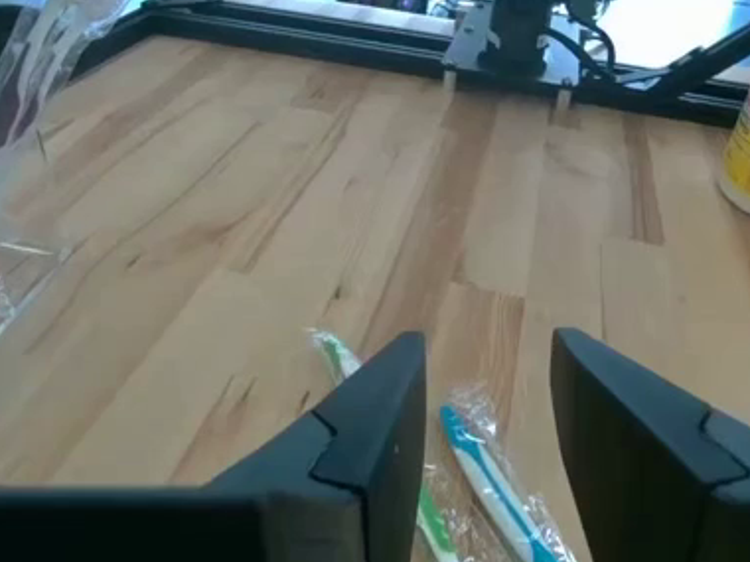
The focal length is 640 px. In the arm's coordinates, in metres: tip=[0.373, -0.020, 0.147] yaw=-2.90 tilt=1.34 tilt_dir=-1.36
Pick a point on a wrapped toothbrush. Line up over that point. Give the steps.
Wrapped toothbrush: at (490, 493)
Where the gripper would land: below the picture
Gap right in the picture ≈ 0.027 m
Gap up in the picture ≈ 0.080 m
Picture right, in the arm's axes = (cos(yaw), sin(yaw)) = (cos(-2.90), sin(-2.90)) = (-0.971, -0.239)
Picture up, in the arm's axes = (-sin(yaw), cos(yaw)) = (0.239, -0.971)
Move = gap right × picture right + gap up × picture up = 0.027 × (-0.971, -0.239) + 0.080 × (0.239, -0.971) = (-0.007, -0.084) m
Goal = tip + move = (0.373, -0.020) + (-0.007, -0.084) = (0.366, -0.104) m
Length of the move = √((-0.007)² + (-0.084)²) = 0.084 m
Lined up to begin with (within 0.02 m)? 0.084 ≥ 0.02, so no
